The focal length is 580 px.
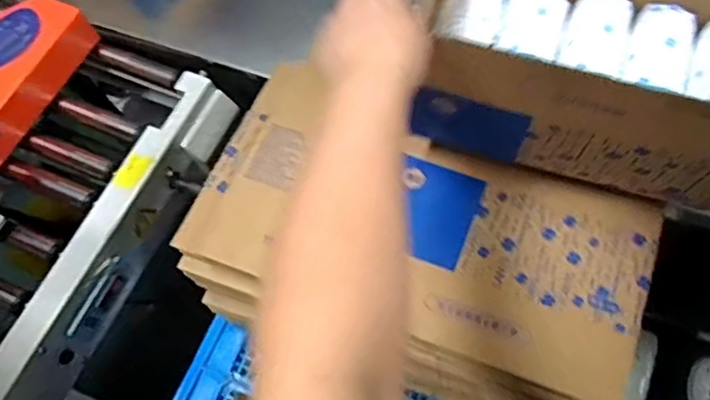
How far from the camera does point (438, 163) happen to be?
68.4 centimetres

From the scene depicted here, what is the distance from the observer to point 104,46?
2.854ft

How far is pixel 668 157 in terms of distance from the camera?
0.495 metres

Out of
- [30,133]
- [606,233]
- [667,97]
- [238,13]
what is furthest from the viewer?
[238,13]

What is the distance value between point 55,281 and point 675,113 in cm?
69.9

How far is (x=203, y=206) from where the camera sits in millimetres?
722

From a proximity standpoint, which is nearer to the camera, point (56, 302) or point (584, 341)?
point (584, 341)

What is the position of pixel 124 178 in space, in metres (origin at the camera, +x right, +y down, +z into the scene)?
(-0.291, -0.028, 0.792)

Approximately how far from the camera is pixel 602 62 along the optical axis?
0.537 m

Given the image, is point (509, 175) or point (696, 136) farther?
point (509, 175)

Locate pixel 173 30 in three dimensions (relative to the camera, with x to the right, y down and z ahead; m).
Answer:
(-0.298, -0.284, 1.020)

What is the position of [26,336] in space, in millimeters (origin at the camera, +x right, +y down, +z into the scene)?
(-372, 157, 723)

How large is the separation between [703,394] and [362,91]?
4.034 ft

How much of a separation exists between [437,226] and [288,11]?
0.781 metres

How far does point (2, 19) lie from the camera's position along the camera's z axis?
0.812 m

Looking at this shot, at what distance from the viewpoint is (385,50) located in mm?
368

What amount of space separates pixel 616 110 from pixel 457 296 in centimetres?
26.3

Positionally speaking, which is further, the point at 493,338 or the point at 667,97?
the point at 493,338

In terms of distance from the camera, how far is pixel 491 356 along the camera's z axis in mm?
593

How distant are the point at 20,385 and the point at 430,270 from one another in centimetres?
49.2

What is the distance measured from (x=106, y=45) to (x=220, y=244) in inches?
14.97

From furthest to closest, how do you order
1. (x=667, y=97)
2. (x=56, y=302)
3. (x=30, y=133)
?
1. (x=30, y=133)
2. (x=56, y=302)
3. (x=667, y=97)

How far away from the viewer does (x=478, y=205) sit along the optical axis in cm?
66.0
